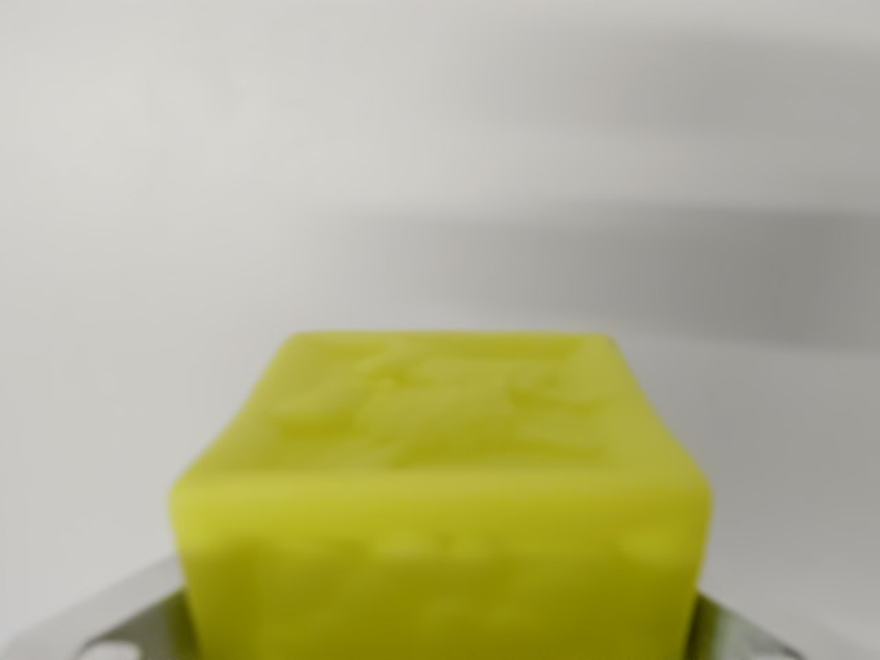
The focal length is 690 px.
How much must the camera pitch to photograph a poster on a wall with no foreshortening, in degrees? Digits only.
75
